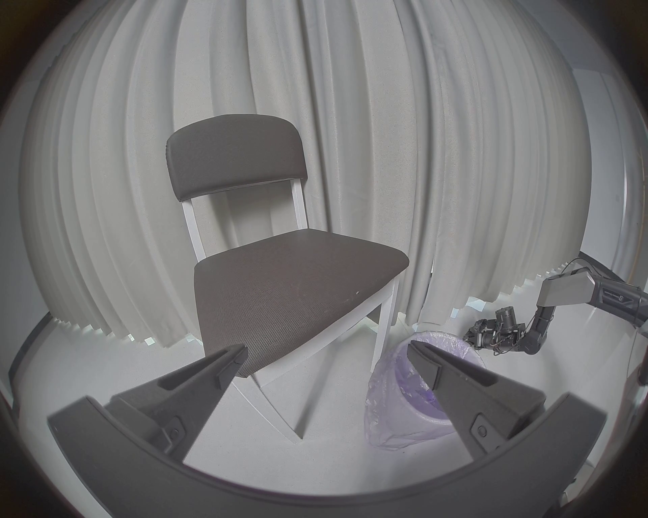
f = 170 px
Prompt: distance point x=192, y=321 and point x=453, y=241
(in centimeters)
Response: approx. 101 centimeters

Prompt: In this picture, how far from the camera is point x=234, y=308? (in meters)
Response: approx. 0.21 meters

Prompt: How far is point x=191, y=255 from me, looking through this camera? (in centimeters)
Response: approx. 51 centimeters

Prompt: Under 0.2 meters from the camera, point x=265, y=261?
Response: nope

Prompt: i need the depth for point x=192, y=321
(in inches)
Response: approx. 22 inches

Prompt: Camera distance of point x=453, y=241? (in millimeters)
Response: approx. 501 millimeters

